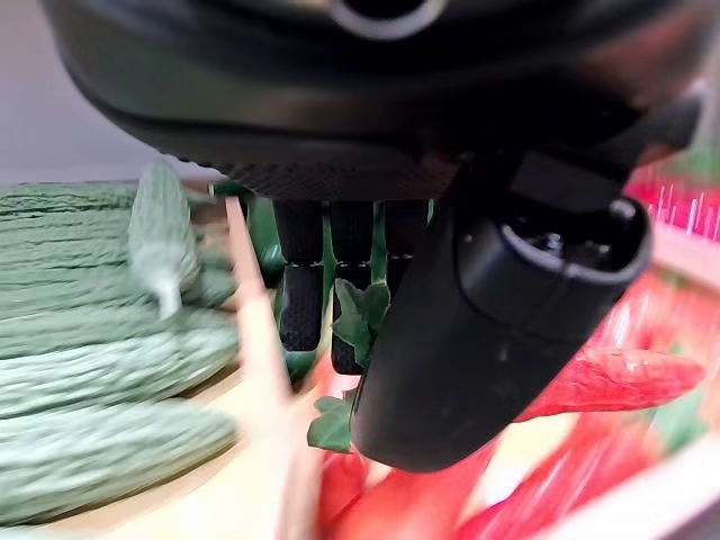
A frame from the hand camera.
**the depth at the point at <127, 440>? Tell me briefly.**
6.0 inches, roughly.

**Which of the two, the point at <240, 467> or the point at <39, 217>, is further from the camera? Tell me briefly.**
Looks like the point at <39, 217>.

**What is the direct line distance between the point at <127, 440> and the point at <159, 86>? Tell me briefly.**
About 6.6 inches.

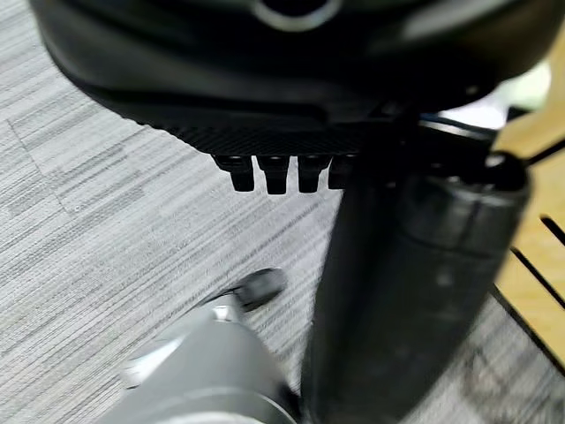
**the depth at the point at <139, 282>? Tell me briefly.**
22.5 inches, roughly.

**Which of the two, the point at <552, 17> or the point at <57, 132>, is further from the camera? Tell me briefly.**
Looks like the point at <57, 132>.

**What is the direct line distance between the point at <57, 132> and the point at <128, 229>? Tell me briefly.**
About 12.5 inches.

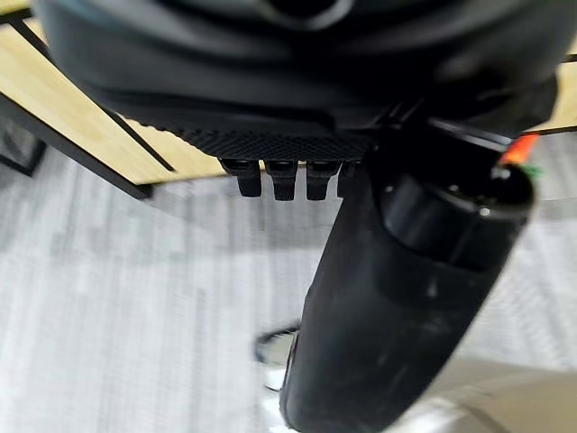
**the depth at the point at <555, 150>? Tell me briefly.**
25.5 inches, roughly.

**Which of the two, the point at <343, 171> or the point at <77, 64>, is further from the camera? Tell me briefly.**
Looks like the point at <343, 171>.

**What is the direct line distance between the point at <555, 150> and the point at <77, 64>? Tell me briefly.**
About 35.1 inches.

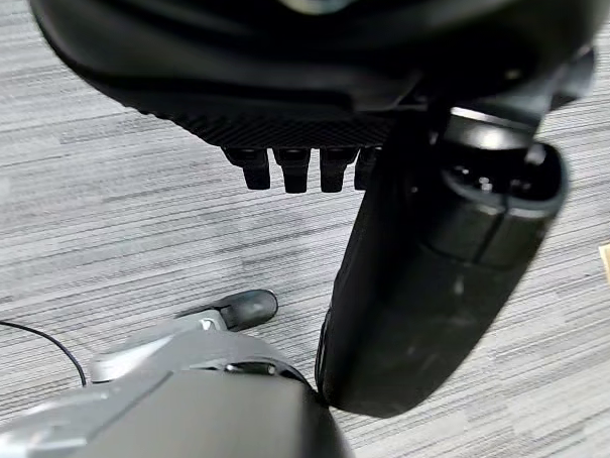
**the depth at the point at <268, 125>? Tell me briefly.**
3.0 inches, roughly.

**What is the direct line distance between the point at <552, 123> and the point at <543, 273>? Tell me briefly.**
About 15.1 inches.

